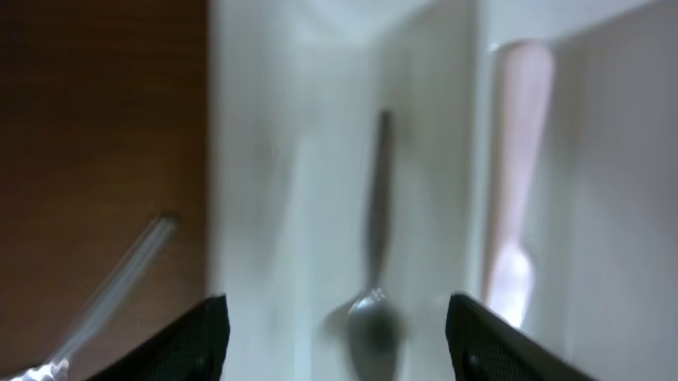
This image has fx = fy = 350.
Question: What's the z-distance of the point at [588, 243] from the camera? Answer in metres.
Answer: 0.161

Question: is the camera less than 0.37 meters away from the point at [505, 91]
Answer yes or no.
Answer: Yes

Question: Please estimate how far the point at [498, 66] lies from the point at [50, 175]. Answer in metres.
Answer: 0.234

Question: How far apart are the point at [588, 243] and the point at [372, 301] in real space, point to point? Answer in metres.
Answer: 0.107

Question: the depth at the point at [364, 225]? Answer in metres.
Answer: 0.175

